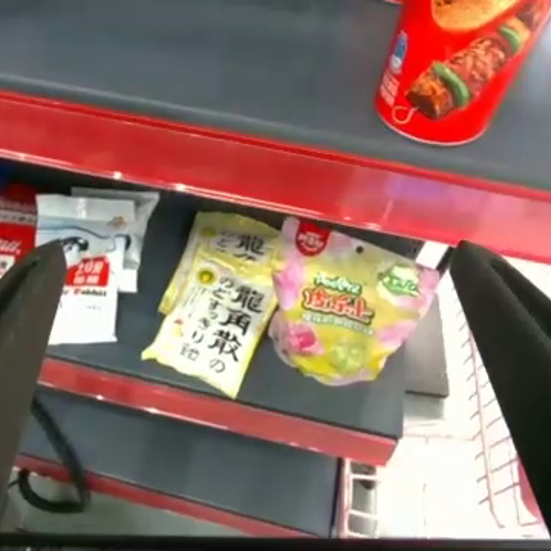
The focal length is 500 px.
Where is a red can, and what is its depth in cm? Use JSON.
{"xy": [461, 45], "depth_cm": 23.2}
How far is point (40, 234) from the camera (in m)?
0.703
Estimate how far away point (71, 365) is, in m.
0.652
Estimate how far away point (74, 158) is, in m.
0.312
